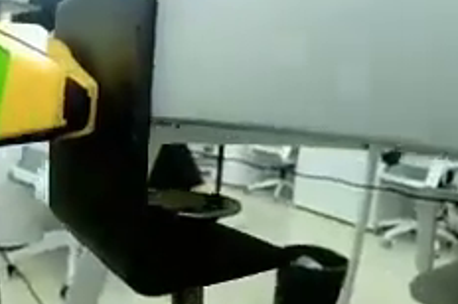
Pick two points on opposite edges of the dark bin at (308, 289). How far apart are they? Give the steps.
Actual size ~ 22.8 cm
Opposite edges: (275, 285), (337, 300)
Apparent size = sqrt((337 - 275)**2 + (300 - 285)**2) = 64 px
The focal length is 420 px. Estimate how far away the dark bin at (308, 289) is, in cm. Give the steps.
Depth = focal length * actual size / apparent size = 420 * 22.8 / 64 = 149.6 cm
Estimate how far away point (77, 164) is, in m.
0.080
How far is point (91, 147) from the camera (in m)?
0.073
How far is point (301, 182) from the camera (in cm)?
325.3
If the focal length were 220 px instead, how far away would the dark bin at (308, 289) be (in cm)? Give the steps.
Depth = focal length * actual size / apparent size = 220 * 22.8 / 64 = 78.4 cm
